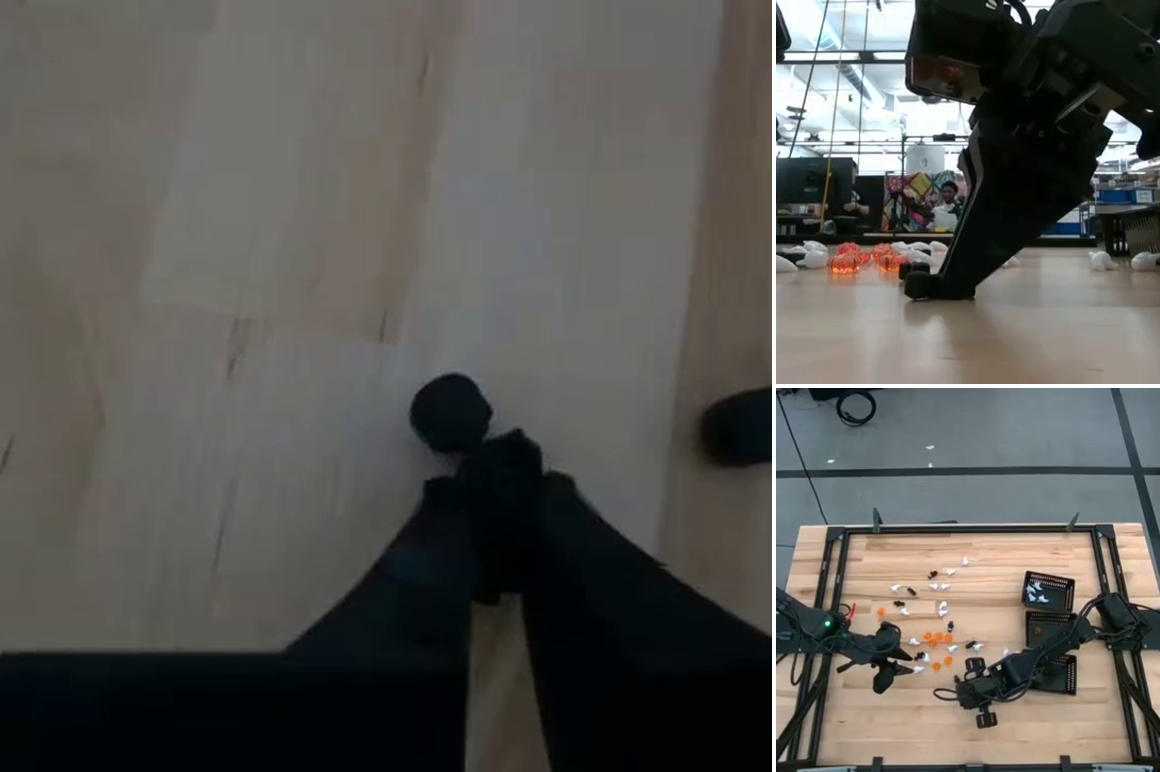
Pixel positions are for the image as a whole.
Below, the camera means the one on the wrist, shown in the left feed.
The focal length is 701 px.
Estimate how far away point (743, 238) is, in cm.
10.8
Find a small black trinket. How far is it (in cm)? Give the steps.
Location: (457, 408)
Endpoints: (424, 386), (480, 442)
Size in pixels = √((480 − 424)² + (442 − 386)²) = 79 px
Physical size ≈ 1.2 cm
Distance from the camera = focal length × physical size ÷ size in pixels = 701 × 1.2 ÷ 79 = 10.6 cm
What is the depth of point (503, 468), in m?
0.096
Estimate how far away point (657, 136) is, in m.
0.111
